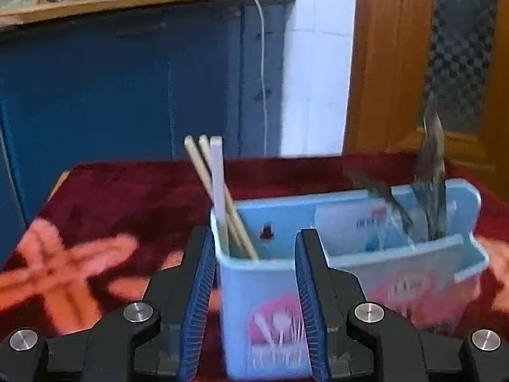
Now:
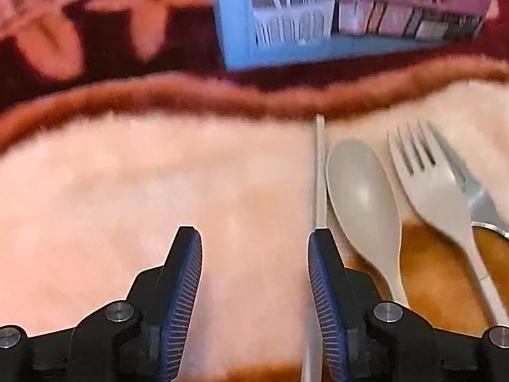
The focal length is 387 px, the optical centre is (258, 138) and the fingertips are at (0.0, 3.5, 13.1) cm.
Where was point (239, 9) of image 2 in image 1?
[240, 342]
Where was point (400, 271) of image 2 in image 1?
out of view
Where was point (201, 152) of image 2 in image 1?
out of view
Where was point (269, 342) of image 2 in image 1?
out of view
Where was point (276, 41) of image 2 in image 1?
[269, 365]
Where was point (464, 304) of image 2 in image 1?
out of view
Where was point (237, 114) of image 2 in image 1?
out of view
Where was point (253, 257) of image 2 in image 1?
out of view
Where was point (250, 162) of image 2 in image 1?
out of view
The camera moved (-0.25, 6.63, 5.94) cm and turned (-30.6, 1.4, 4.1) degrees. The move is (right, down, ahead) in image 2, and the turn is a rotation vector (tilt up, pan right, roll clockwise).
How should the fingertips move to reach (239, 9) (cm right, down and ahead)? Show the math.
Same point in image 1: (240, 342)
Lens distortion: too large to triangulate
Depth ≈ 18.7 cm
Right of the camera ≈ -1.0 cm
Down from the camera ≈ -6.5 cm
Offset = (right, down, depth) - fingertips = (-1.0, -6.5, 18.7) - (0.0, 3.5, 13.1) = (-1.0, -10.0, 5.6) cm
Between the fingers? no
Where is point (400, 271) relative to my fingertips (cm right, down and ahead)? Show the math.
Same point in image 1: out of view, so can't triangulate
Depth ≈ 14.0 cm
Right of the camera ≈ 5.6 cm
Down from the camera ≈ 5.3 cm
Offset = (right, down, depth) - fingertips = (5.6, 5.3, 14.0) - (0.0, 3.5, 13.1) = (5.6, 1.8, 0.9) cm
Between the fingers? no
